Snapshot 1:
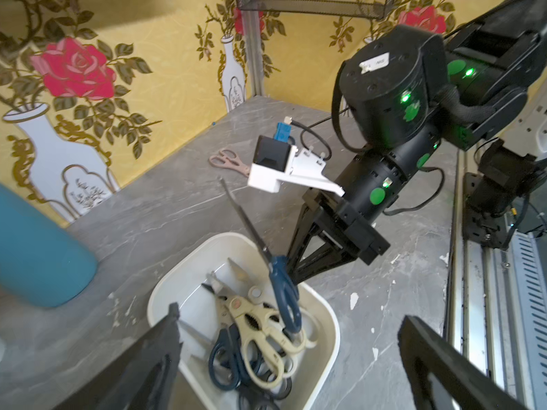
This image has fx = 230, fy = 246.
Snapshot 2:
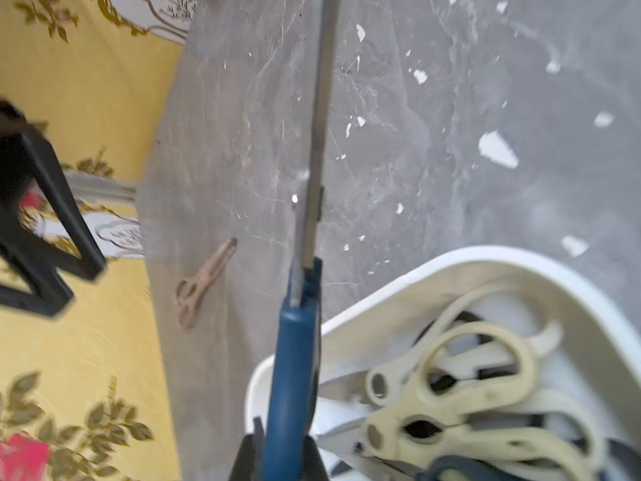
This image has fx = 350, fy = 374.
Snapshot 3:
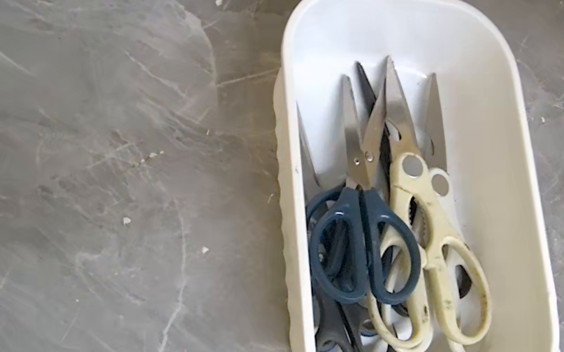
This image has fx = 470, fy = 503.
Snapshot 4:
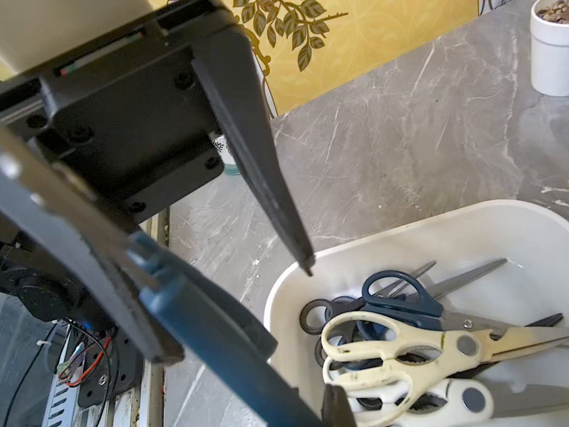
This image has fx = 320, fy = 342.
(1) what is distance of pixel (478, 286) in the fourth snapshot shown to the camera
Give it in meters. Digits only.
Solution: 0.283
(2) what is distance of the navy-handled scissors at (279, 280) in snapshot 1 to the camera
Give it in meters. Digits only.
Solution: 0.209
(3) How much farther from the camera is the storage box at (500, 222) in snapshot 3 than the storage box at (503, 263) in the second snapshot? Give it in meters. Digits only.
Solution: 0.162
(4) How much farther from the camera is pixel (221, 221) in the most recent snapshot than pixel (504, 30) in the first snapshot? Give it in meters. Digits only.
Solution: 0.292
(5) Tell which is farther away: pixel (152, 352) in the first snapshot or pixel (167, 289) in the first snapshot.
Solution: pixel (167, 289) in the first snapshot
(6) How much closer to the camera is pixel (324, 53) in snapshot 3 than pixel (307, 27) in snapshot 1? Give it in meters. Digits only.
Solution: 0.387
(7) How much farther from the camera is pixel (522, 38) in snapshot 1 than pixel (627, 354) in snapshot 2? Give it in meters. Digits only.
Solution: 0.043
